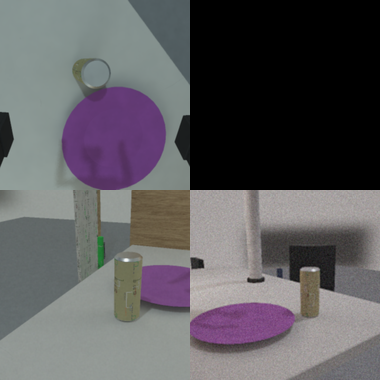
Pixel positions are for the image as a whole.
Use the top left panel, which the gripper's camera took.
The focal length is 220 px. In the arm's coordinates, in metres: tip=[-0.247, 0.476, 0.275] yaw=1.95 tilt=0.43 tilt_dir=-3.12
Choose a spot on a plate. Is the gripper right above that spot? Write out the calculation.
Plate: at (113, 138)
Where the gripper would land: (58, 79)
Error right in the picture ≈ 0.136 m
Error up in the picture ≈ -0.146 m
Picture right, in the arm's axes = (cos(yaw), sin(yaw)) = (cos(1.95), sin(1.95)) = (-0.370, 0.929)
Picture up, in the arm's axes = (-sin(yaw), cos(yaw)) = (-0.929, -0.370)
Move = error right × picture right + error up × picture up = 0.136 × (-0.370, 0.929) + (-0.146) × (-0.929, -0.370) = (0.085, 0.180) m
Target = tip + move = (-0.247, 0.476) + (0.085, 0.180) = (-0.162, 0.656) m
Length of the move = √(0.085² + 0.180²) = 0.199 m
Lined up (within 0.02 m)? 0.199 ≥ 0.02, so no
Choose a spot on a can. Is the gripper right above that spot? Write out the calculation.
Can: at (92, 72)
Where the gripper would land: (58, 79)
Error right in the picture ≈ 0.048 m
Error up in the picture ≈ 0.023 m
Picture right, in the arm's axes = (cos(yaw), sin(yaw)) = (cos(1.95), sin(1.95)) = (-0.370, 0.929)
Picture up, in the arm's axes = (-sin(yaw), cos(yaw)) = (-0.929, -0.370)
Move = error right × picture right + error up × picture up = 0.048 × (-0.370, 0.929) + 0.023 × (-0.929, -0.370) = (-0.039, 0.036) m
Target = tip + move = (-0.247, 0.476) + (-0.039, 0.036) = (-0.286, 0.512) m
Length of the move = √((-0.039)² + 0.036²) = 0.053 m
Lined up (within 0.02 m)? 0.053 ≥ 0.02, so no
